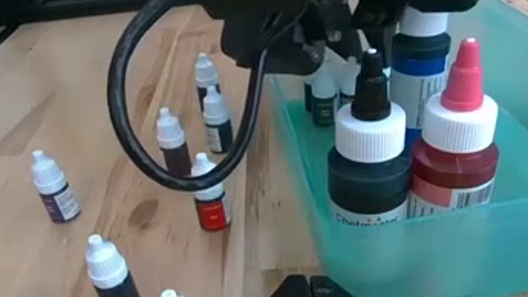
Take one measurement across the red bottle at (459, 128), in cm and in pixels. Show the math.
Actual size ≈ 2.6 cm
Endpoints: (425, 126), (493, 130)
Apparent size = √((493 − 425)² + (130 − 126)²) = 68 px
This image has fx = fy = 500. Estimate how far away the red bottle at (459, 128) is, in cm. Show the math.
Distance from the camera = focal length × actual size ÷ apparent size = 500 × 2.6 ÷ 68 = 19.1 cm
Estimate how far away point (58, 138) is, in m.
0.409
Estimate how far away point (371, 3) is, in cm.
27.6
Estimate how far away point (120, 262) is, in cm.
23.7
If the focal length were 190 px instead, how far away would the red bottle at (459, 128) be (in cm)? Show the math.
Distance from the camera = focal length × actual size ÷ apparent size = 190 × 2.6 ÷ 68 = 7.3 cm
